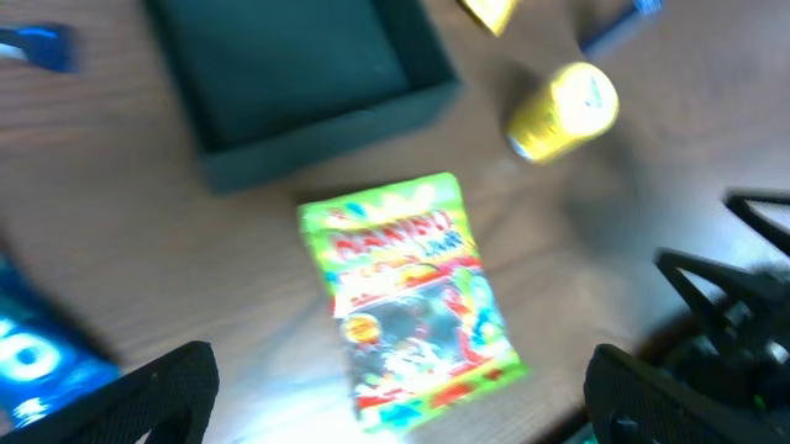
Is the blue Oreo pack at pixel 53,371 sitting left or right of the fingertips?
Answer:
Left.
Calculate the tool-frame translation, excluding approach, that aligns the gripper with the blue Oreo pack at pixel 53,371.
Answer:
Left 0.201 metres, down 0.108 metres.
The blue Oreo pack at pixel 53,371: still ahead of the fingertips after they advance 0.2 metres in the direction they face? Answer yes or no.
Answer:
No.
